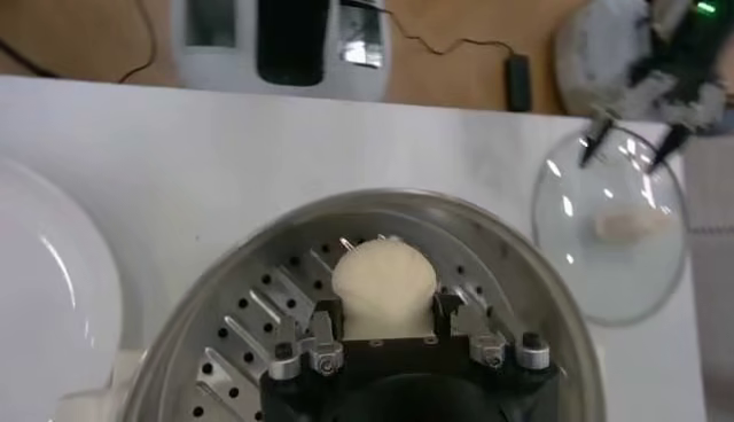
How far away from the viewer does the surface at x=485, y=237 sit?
About 11.0in
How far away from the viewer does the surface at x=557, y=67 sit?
About 58.6in
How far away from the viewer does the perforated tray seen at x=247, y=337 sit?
About 10.5in
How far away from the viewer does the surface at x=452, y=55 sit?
About 53.1in
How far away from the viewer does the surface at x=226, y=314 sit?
About 10.2in
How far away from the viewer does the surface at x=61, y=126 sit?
About 14.1in
